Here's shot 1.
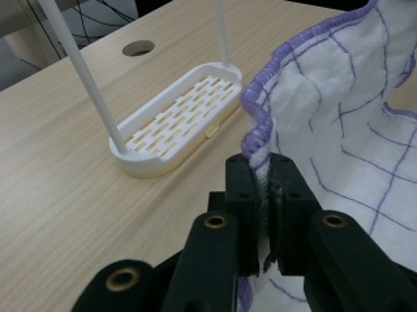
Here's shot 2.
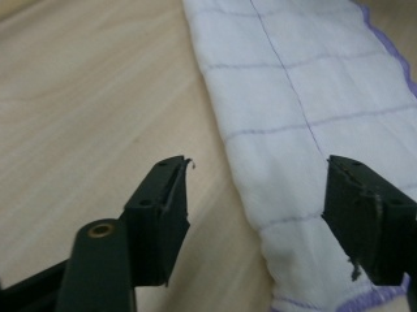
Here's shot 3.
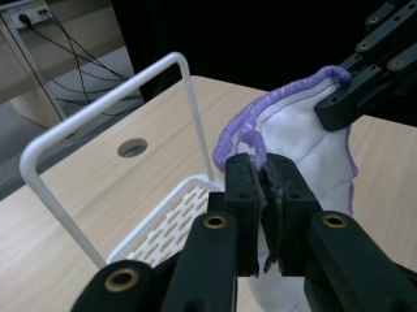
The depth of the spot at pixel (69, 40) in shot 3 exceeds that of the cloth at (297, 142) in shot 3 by 134.4 centimetres.
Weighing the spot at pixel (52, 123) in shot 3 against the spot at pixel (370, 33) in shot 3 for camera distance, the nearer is the spot at pixel (370, 33) in shot 3.
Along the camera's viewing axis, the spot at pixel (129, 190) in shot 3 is 40.3 centimetres out.
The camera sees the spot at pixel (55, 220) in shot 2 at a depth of 12.5 centimetres.
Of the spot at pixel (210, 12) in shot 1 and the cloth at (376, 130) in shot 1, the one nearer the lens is the cloth at (376, 130) in shot 1.
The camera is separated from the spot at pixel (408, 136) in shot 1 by 24.7 centimetres.
